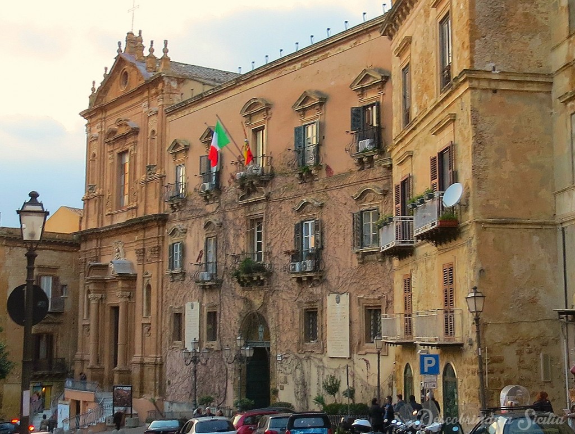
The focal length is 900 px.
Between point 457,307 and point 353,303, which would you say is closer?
point 457,307

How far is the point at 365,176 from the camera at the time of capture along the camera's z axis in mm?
31453

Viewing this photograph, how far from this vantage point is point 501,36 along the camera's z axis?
20703mm

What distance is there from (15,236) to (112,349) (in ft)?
30.4

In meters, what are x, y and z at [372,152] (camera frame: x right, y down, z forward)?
(2.91, -2.22, 30.77)

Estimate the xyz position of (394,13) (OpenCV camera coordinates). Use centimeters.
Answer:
(328, -622, 2753)

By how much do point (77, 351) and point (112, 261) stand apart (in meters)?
6.99

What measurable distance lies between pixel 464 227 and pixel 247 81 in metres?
19.7

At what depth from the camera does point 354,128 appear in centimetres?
3178

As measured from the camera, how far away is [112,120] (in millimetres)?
51062

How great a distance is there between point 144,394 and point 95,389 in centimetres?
354

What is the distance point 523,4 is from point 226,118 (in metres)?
20.8

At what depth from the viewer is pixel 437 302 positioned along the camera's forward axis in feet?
74.8

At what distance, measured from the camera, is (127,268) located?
46.7m

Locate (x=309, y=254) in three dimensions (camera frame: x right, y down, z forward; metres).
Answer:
(0.81, 1.40, 33.69)

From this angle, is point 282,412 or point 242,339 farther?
point 242,339

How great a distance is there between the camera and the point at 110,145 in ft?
167

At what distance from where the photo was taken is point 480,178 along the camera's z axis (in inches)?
799

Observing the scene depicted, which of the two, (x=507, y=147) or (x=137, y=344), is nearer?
(x=507, y=147)

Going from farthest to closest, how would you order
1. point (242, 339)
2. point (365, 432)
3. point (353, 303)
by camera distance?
point (242, 339)
point (353, 303)
point (365, 432)

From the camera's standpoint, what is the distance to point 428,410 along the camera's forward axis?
60.0ft

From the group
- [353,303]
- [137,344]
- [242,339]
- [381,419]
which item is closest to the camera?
[381,419]

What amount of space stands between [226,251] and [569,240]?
69.8 ft
